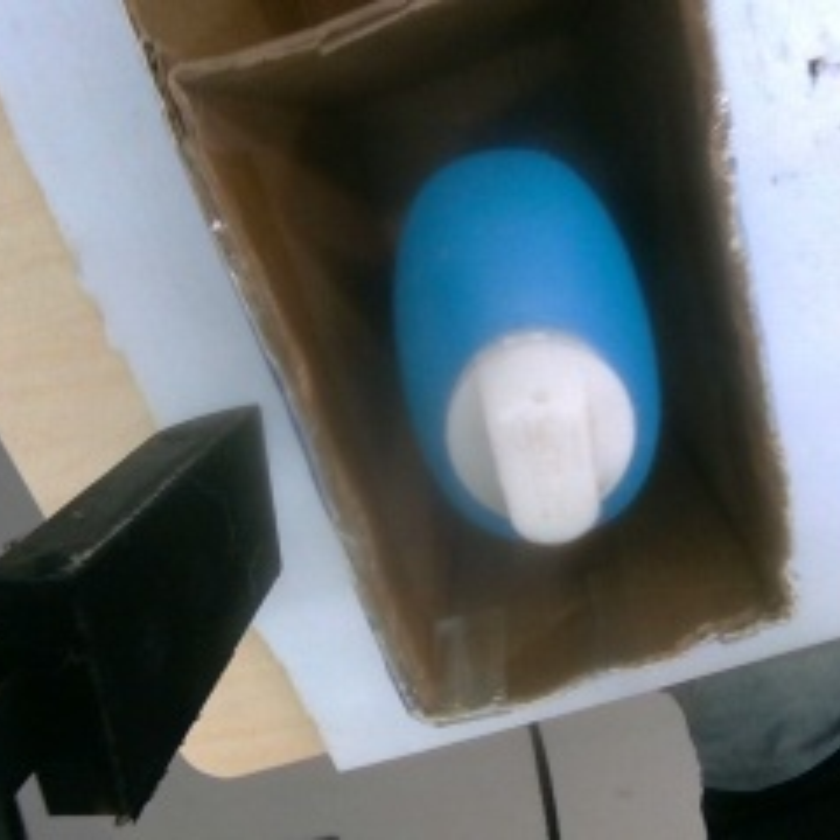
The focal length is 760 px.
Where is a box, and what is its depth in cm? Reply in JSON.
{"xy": [684, 575], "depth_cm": 19.6}
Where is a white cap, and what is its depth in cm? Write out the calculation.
Location: (540, 432)
Edges: (473, 363), (607, 496)
Apparent size = √((607 − 473)² + (496 − 363)²) = 189 px
Real size ≈ 3.3 cm
Depth = focal length × real size ÷ apparent size = 760 × 3.3 ÷ 189 = 13.3 cm
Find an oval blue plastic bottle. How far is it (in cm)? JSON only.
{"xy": [523, 323], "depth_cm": 13.4}
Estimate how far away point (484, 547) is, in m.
0.229
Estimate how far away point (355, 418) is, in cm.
18.5
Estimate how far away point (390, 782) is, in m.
1.189
